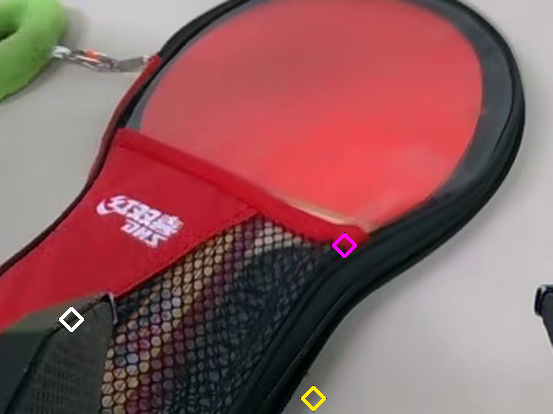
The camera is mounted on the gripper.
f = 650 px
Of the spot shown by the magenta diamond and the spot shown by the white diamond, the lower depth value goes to the spot shown by the white diamond.
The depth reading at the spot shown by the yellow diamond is 0.23 metres.
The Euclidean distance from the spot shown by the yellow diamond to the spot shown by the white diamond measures 0.16 metres.
